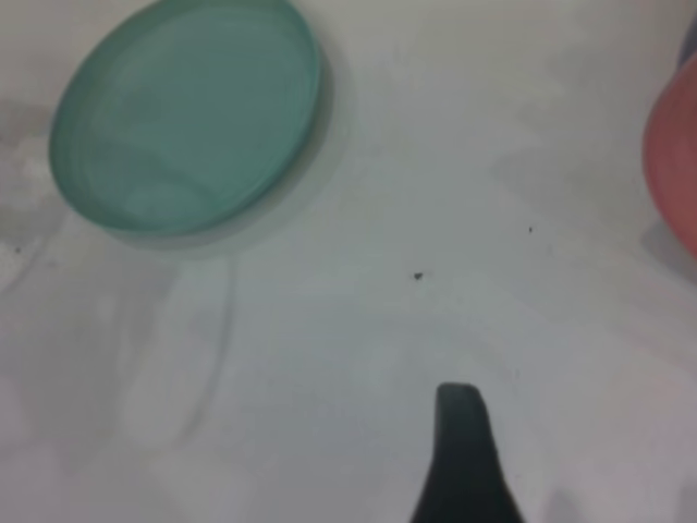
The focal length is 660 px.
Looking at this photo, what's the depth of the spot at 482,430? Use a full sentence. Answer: Looking through the camera, the spot at 482,430 is about 10.4 centimeters away.
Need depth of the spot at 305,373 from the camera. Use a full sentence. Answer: As far as I can tell, the spot at 305,373 is 36.8 centimeters from the camera.
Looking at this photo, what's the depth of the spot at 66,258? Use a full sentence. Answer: The z-distance from the camera to the spot at 66,258 is 46.0 centimeters.
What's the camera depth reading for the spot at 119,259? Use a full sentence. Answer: The depth of the spot at 119,259 is 44.4 centimeters.
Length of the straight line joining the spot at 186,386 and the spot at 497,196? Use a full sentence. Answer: A straight line from the spot at 186,386 to the spot at 497,196 would be 21.0 centimeters long.
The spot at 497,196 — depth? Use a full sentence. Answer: The picture puts the spot at 497,196 at a depth of 37.4 centimeters.
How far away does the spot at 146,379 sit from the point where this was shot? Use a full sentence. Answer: The spot at 146,379 has a depth from the camera of 40.0 centimeters.
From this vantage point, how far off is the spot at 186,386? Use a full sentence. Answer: From the viewpoint of this photo, the spot at 186,386 is 38.9 centimeters away.
